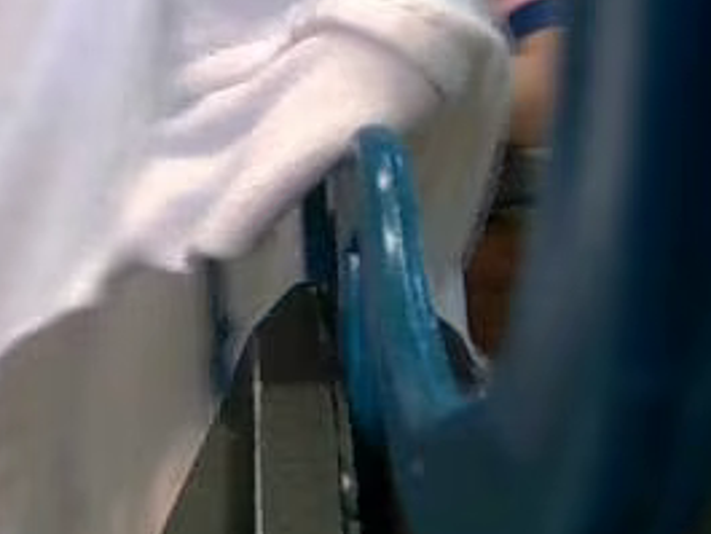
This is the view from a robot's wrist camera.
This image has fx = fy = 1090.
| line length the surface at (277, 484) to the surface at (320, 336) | 0.6 inches |
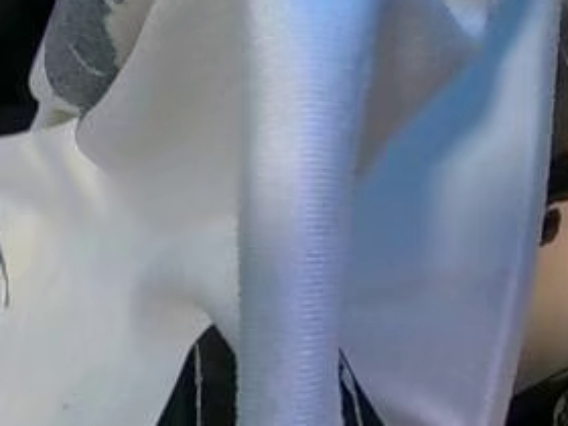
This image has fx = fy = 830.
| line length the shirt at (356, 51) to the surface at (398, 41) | 0.7 inches |
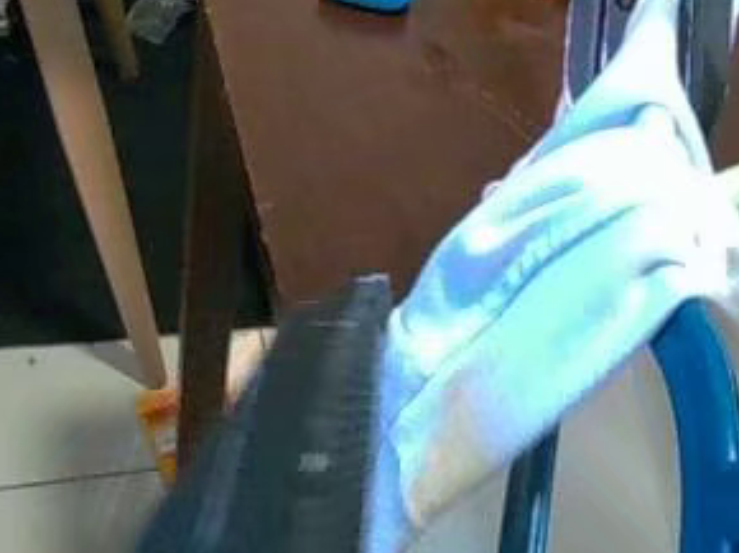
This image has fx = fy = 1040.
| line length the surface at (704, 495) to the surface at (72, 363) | 48.0 inches |
